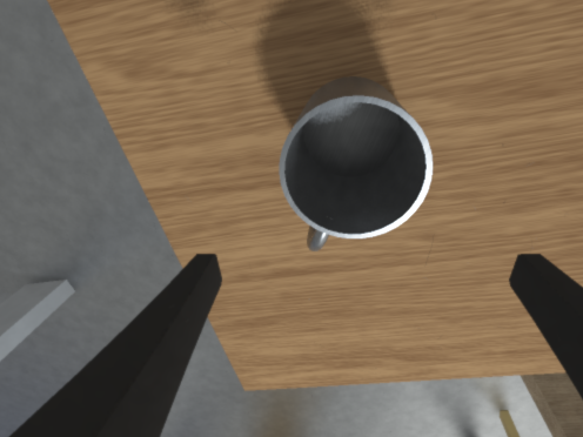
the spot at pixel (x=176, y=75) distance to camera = 0.238 m.
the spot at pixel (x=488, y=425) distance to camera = 1.693 m.
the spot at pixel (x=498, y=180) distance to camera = 0.238 m.
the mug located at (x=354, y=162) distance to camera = 0.246 m.
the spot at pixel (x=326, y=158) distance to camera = 0.248 m.
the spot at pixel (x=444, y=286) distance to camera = 0.301 m.
